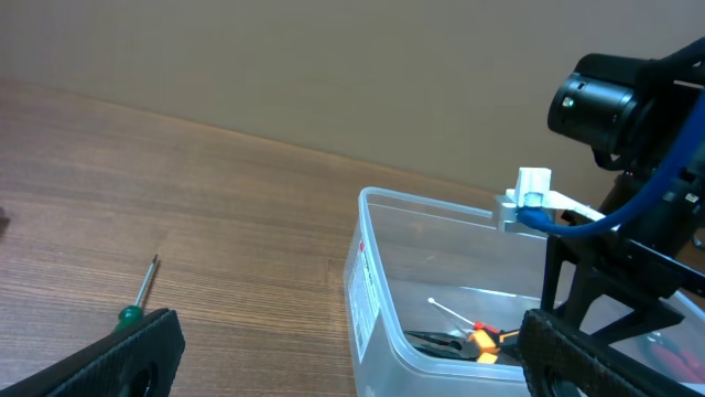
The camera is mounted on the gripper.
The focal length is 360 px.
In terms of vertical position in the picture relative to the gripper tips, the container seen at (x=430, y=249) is further up.
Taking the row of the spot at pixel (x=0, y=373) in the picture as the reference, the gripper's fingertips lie above it.
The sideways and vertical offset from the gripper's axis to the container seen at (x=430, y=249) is 3.2 inches to the right and 5.5 inches down.
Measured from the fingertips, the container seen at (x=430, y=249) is 11.5 inches away.
